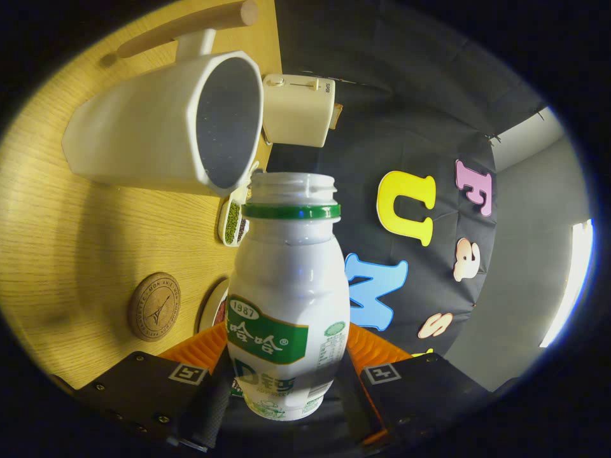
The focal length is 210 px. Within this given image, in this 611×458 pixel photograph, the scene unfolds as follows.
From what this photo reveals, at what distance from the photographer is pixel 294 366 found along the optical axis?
0.072 metres

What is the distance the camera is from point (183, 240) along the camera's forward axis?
0.748ft

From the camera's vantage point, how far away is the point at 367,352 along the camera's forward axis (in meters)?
0.088

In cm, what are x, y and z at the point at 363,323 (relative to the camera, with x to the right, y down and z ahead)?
(23.9, 42.9, 73.6)

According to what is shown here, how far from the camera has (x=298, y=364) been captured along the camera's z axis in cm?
7.2

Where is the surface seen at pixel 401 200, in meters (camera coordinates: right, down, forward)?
(0.394, -0.134, 0.782)

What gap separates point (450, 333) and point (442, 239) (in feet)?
2.048

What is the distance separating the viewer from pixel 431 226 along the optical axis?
0.797 meters

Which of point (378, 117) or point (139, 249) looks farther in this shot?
point (378, 117)

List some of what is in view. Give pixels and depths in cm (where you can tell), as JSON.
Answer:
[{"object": "wooden table", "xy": [61, 242]}, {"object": "cream-coloured toaster-like box", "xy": [298, 109], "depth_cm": 33.8}, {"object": "white bottle", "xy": [289, 299], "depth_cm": 7.0}, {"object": "round cork coaster", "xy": [154, 306], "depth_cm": 15.5}, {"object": "large white cup", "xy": [162, 130]}]

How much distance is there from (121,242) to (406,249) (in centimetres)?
86.4

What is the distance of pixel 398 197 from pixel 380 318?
567 millimetres

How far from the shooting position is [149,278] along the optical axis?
153 mm

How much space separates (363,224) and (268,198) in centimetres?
71.4

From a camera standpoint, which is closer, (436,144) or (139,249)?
(139,249)

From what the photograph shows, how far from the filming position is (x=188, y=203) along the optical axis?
230mm

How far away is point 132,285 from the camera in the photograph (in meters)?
0.133

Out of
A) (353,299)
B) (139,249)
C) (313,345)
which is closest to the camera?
(313,345)
